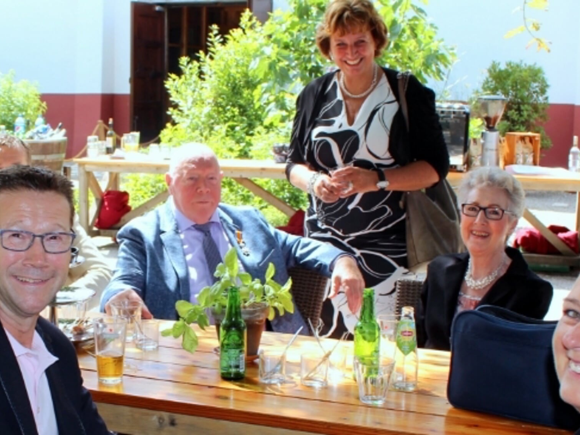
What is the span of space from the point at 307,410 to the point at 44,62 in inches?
504

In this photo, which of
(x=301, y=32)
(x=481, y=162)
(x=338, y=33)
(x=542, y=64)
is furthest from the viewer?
(x=542, y=64)

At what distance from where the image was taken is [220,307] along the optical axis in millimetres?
2496

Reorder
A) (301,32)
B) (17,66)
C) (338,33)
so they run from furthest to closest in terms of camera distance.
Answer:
(17,66), (301,32), (338,33)

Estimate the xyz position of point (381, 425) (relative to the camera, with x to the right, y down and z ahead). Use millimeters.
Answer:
(226, 511, 2145)

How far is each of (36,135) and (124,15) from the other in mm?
5646

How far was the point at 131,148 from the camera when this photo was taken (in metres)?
8.09

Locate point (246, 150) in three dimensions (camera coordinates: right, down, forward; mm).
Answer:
(-467, -723, 9426)

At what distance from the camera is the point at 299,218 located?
6.40 m

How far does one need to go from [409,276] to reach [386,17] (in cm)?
433

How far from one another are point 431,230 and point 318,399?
1.39m

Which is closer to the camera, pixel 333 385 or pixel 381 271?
pixel 333 385

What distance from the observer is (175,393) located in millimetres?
2343

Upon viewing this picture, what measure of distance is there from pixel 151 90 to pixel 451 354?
499 inches

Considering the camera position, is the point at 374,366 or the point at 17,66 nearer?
the point at 374,366

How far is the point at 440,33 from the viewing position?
1206 cm

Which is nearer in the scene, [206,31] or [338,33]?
[338,33]

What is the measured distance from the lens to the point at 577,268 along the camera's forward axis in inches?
294

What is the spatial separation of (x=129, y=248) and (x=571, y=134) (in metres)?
9.84

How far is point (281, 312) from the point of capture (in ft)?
8.48

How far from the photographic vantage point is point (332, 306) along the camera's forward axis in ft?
12.1

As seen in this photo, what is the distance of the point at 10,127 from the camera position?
1343 centimetres

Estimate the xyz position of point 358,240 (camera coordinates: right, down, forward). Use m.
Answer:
(0.28, 0.10, 3.58)
